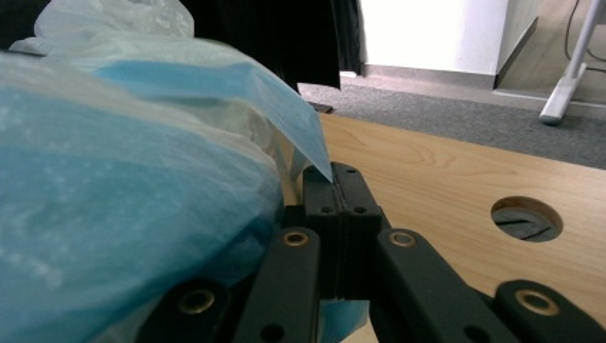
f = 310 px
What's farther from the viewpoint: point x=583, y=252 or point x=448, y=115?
point x=448, y=115
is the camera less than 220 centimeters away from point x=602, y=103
yes
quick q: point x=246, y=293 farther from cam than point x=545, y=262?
no
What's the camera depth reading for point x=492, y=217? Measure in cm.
about 27.1 centimeters
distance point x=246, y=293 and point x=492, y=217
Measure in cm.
about 27.5 centimeters
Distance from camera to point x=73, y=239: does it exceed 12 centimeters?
no
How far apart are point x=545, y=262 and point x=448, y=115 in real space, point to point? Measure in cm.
about 133.3 centimeters
